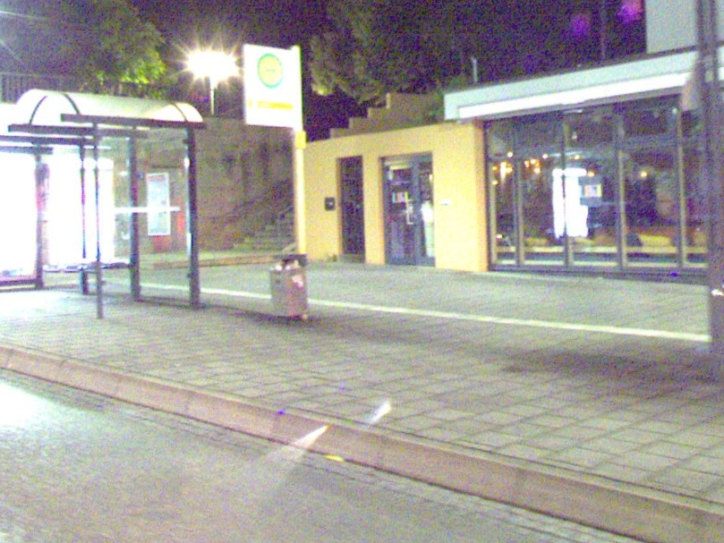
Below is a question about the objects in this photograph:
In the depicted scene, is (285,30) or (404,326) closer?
(404,326)

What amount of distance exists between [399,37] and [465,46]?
504 centimetres

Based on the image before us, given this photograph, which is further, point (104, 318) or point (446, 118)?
point (446, 118)

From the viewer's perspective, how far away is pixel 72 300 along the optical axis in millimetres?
13712

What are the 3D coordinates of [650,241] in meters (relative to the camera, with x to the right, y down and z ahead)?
(4.55, -0.45, 13.80)

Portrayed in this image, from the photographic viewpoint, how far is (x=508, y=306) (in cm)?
1165

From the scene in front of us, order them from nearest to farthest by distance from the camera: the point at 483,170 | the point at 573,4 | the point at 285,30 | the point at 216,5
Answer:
the point at 483,170 → the point at 573,4 → the point at 216,5 → the point at 285,30

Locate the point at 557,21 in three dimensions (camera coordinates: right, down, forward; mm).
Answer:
(5213, -6464, 23038)

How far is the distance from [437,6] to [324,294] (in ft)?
60.5

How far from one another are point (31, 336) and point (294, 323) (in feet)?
9.27

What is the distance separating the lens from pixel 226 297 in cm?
1382

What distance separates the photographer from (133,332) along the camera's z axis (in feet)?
33.1

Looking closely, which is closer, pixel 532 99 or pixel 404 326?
pixel 404 326

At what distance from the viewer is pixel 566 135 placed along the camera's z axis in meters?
14.9

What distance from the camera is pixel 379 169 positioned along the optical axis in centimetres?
1843

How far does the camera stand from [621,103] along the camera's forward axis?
45.7ft

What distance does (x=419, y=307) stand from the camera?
11875 millimetres

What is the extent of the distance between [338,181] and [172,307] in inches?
300

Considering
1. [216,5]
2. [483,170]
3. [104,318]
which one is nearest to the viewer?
[104,318]

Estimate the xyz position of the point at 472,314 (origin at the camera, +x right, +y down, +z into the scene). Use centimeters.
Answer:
(136, 50, 1095)

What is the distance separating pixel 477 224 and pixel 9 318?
815 cm

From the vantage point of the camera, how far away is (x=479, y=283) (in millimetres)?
14661

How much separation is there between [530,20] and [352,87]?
398 inches
